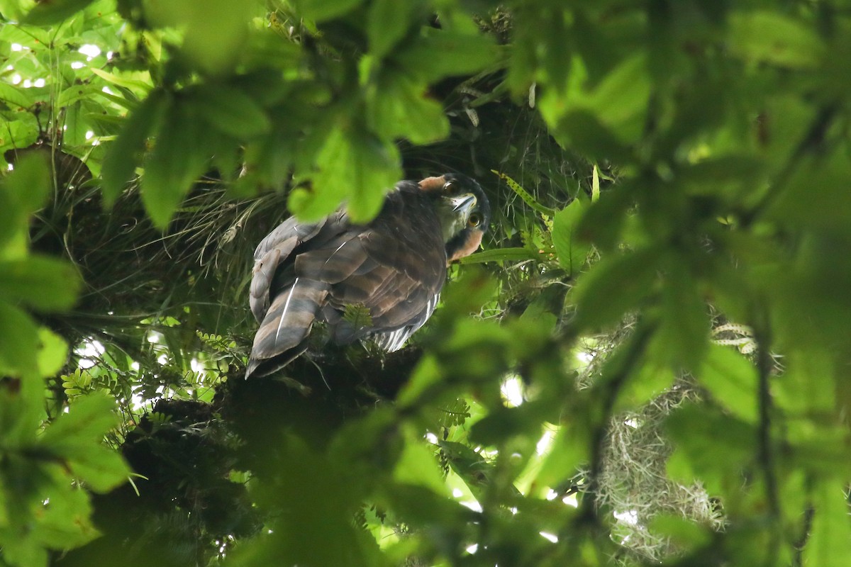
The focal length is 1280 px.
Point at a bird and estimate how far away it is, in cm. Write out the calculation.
Position in the image: (362, 271)
Edges: (254, 338), (486, 200)
Size in the image = √((486 - 254)² + (338 - 200)²) = 270 px
True size ≈ 46.0 cm
Distance from the camera = focal length × true size / size in the image = 1280 × 46.0 / 270 = 218.1 cm
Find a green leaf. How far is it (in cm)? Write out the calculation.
Position in the image: (174, 161)
Edges: (154, 225), (191, 107)
Size in the image = √((191 - 154)² + (225 - 107)²) = 124 px
True size ≈ 11.0 cm
Distance from the camera = focal length × true size / size in the image = 1280 × 11.0 / 124 = 113.5 cm
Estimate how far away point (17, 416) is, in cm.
122.4
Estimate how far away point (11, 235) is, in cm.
110.3
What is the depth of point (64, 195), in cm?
209.7
